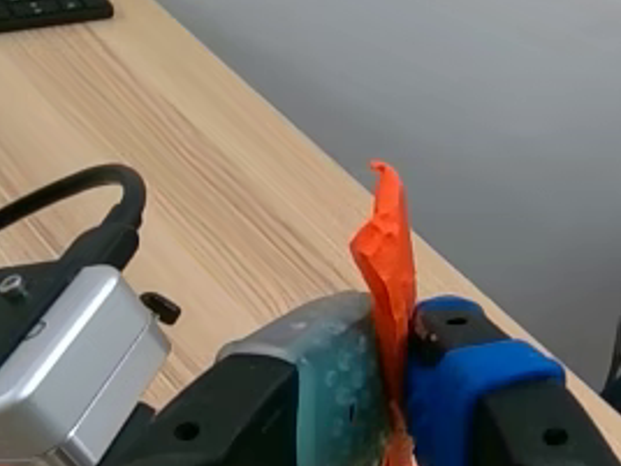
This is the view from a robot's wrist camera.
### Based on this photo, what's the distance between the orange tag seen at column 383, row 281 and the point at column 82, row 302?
5.3 in

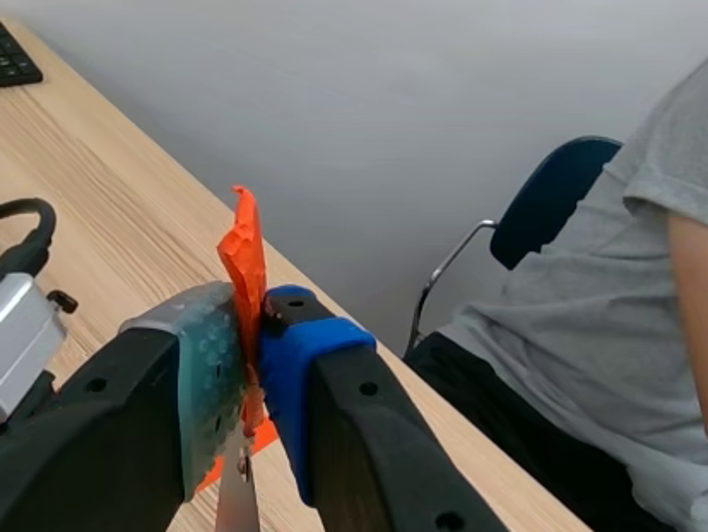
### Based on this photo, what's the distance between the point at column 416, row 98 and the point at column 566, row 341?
15.3 in

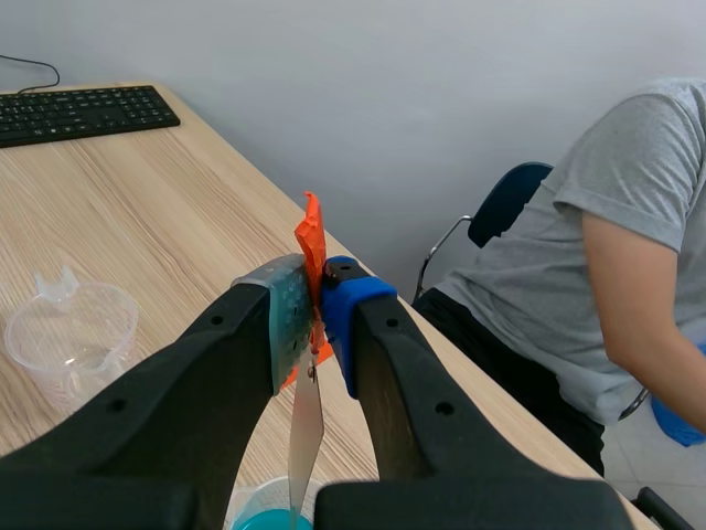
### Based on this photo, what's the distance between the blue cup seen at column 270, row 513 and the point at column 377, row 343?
12.7 in

